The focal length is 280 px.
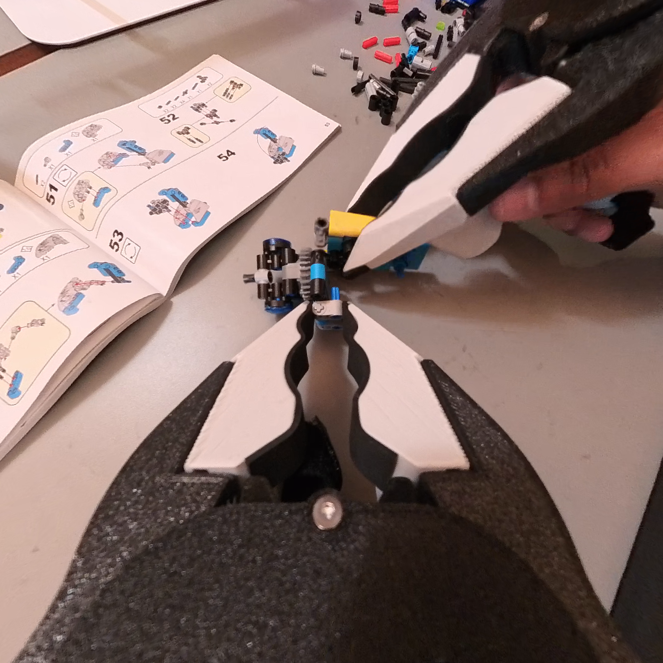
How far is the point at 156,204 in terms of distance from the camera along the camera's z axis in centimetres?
16.8

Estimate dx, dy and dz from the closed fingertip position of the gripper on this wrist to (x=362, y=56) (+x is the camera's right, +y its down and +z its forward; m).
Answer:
(0.028, -0.231, 0.096)

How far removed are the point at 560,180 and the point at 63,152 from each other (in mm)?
267

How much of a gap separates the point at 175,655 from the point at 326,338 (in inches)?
5.29

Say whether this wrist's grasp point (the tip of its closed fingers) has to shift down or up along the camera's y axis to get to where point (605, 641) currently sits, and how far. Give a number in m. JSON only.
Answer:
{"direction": "down", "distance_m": 0.060}

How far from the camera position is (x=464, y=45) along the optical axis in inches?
4.97

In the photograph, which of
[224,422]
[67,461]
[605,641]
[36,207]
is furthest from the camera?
[36,207]

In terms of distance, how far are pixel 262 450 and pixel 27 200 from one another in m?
0.22

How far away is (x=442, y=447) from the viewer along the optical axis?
0.220ft

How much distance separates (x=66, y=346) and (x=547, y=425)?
0.828 ft

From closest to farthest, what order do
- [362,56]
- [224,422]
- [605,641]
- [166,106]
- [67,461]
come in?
1. [605,641]
2. [224,422]
3. [67,461]
4. [166,106]
5. [362,56]

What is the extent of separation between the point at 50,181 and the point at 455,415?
25.1cm

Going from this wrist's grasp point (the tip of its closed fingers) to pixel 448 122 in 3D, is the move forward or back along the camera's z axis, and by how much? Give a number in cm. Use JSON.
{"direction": "back", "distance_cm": 2.9}

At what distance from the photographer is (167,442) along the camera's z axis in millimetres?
68

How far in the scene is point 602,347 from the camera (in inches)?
6.93

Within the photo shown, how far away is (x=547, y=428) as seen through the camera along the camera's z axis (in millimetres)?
157

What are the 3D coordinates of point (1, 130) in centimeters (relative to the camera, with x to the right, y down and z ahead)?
(-22.6, -13.8, 19.1)

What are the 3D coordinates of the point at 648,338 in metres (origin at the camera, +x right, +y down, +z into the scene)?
(0.206, 0.005, 0.181)

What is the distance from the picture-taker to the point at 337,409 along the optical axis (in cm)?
15.2

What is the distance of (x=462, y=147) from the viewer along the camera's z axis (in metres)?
0.11

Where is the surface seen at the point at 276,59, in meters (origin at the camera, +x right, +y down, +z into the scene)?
(-0.047, -0.232, 0.238)

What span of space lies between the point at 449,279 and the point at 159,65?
11.20 inches

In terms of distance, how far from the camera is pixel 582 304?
0.607 feet

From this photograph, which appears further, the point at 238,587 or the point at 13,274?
the point at 13,274

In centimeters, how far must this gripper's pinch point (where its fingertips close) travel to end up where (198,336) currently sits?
7.8

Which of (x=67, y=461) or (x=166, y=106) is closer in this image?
(x=67, y=461)

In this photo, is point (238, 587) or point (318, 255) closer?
point (238, 587)
